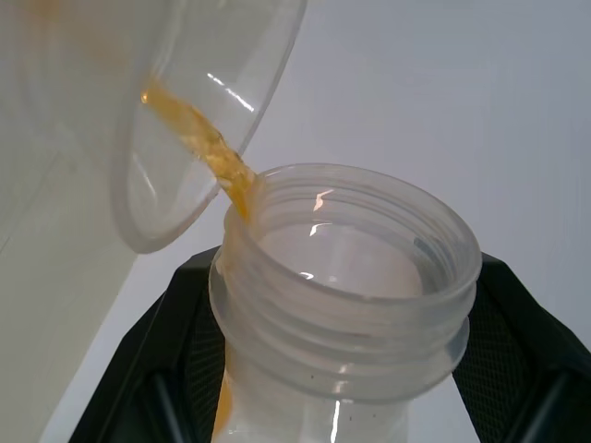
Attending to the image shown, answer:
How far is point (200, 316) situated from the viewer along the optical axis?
6.6 cm

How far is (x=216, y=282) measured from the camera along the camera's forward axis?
7.1cm

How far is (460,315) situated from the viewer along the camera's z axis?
0.073 meters

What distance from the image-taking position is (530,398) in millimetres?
62

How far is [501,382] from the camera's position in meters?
0.068

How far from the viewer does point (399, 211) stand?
8.8cm

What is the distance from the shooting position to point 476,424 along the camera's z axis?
7.2cm

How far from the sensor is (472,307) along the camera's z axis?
75 mm

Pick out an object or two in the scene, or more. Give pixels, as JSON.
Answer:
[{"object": "funnel", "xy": [166, 185]}]
